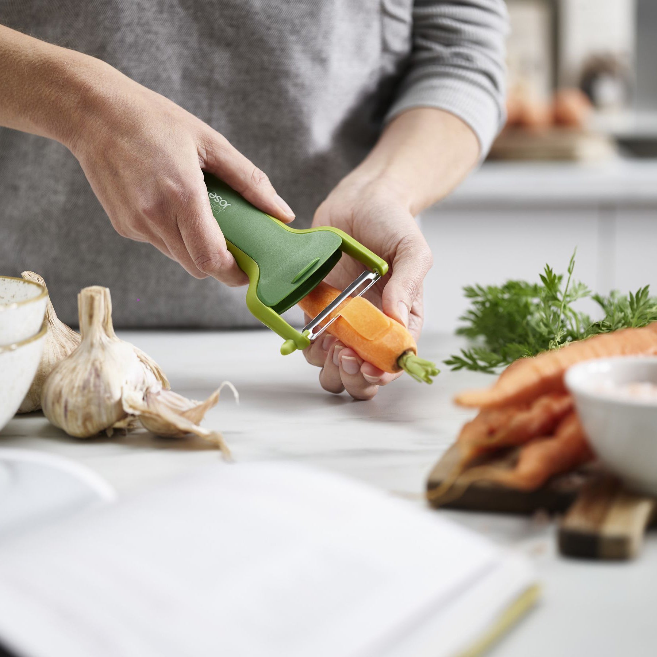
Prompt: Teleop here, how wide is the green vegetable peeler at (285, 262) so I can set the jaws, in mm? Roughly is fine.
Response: 66 mm

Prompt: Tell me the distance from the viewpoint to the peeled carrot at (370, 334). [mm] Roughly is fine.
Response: 707 mm

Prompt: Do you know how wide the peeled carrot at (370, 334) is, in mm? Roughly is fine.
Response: 29 mm

